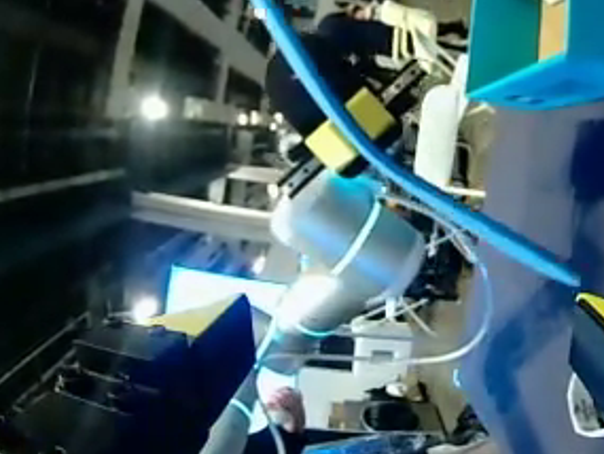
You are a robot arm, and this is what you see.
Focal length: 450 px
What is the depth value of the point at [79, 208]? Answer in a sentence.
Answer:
I'd say 18.0 feet.
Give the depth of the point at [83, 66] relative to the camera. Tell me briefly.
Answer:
Close to 16.0 feet.
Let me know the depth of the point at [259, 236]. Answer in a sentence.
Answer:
It's 21.1 feet away.
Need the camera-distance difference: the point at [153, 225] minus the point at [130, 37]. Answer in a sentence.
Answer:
Depth difference is 4.3 feet.
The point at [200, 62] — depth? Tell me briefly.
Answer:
About 22.4 feet from the camera.
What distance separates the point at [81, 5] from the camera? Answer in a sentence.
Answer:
It's 14.7 feet away.
